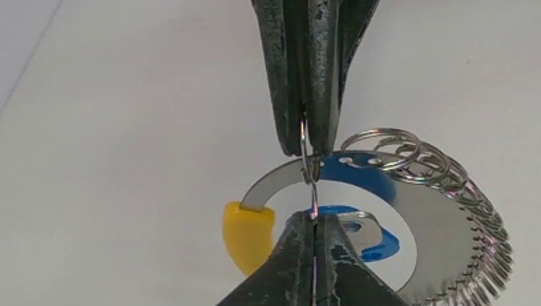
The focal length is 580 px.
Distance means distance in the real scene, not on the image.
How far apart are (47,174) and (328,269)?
541 mm

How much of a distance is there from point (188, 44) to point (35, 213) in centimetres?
21.9

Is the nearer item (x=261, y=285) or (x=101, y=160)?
(x=261, y=285)

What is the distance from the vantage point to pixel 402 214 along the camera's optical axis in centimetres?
17.0

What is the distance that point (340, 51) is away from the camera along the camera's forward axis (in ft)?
0.517

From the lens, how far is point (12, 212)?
1.943ft

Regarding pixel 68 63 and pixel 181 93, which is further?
pixel 68 63

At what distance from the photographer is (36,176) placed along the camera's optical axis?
60.2cm

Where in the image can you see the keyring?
[431,260]

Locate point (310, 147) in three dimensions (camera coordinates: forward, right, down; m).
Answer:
(0.156, 0.011, -0.002)

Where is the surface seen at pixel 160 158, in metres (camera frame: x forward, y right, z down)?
(0.510, -0.094, 0.005)

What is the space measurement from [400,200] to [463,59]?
25.2cm

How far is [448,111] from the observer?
37.3cm

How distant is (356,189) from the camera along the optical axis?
0.542ft

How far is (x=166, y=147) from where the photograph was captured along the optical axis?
51.4 centimetres

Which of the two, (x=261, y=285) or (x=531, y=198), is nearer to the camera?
(x=261, y=285)

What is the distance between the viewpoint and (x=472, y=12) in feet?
1.321

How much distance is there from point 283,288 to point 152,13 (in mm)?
586
